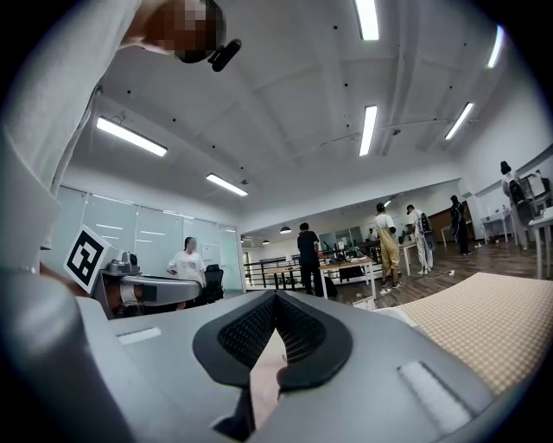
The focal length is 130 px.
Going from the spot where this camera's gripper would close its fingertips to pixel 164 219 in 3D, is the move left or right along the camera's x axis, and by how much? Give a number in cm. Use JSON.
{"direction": "left", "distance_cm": 244.7}

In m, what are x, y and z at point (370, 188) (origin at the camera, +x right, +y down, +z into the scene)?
(2.579, -0.967, 3.103)

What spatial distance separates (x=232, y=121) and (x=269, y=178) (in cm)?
227.4

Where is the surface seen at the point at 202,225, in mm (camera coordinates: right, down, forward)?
(-2001, 61, 3237)

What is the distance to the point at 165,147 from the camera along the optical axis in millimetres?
1454

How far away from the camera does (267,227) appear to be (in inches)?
171.54

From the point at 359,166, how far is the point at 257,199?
3438 millimetres

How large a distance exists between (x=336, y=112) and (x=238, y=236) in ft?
14.55

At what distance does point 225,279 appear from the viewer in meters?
3.53

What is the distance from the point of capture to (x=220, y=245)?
12.068ft

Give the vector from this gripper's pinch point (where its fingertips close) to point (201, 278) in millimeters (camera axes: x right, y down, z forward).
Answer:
(-1284, 891, 1858)

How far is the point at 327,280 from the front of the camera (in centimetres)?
262.7

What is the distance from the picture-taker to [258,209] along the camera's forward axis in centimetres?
448.9

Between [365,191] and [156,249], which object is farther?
[365,191]

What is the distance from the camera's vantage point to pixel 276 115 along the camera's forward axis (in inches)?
83.46

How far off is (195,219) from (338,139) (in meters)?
3.69

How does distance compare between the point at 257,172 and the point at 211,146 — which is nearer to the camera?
the point at 211,146

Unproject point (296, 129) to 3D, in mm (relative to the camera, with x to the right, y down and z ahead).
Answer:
(433, -2051, 2482)

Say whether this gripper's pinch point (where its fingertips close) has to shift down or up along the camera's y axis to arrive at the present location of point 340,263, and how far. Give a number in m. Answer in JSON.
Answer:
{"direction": "down", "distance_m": 0.711}

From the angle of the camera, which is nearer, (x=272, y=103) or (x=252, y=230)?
(x=272, y=103)

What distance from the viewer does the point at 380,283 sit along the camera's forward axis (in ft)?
7.62

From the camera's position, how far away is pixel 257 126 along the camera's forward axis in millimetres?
2315

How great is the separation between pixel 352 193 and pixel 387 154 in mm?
1659

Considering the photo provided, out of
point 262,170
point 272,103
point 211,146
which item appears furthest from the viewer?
point 262,170

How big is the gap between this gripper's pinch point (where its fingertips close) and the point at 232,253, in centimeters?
427.0

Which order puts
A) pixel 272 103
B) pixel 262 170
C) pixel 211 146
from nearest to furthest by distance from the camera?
pixel 272 103 < pixel 211 146 < pixel 262 170

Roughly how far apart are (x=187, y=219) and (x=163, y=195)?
816mm
